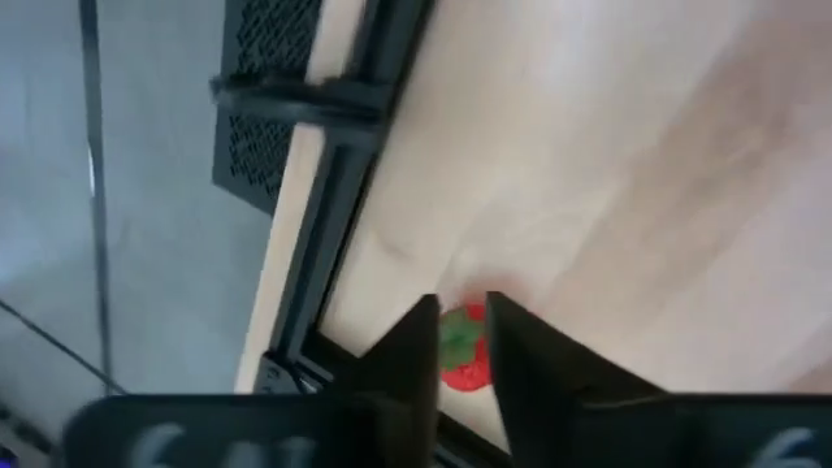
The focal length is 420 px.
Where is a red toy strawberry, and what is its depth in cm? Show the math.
Location: (463, 352)
Opposite edges: (459, 309), (467, 390)
Apparent size = sqrt((467 - 459)^2 + (390 - 309)^2) = 81 px
Physical size: about 3.7 cm
Distance = focal length * physical size / apparent size = 420 * 3.7 / 81 = 19.2 cm
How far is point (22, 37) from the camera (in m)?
1.464
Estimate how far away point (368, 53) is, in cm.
16.0
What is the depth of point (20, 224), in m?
2.002
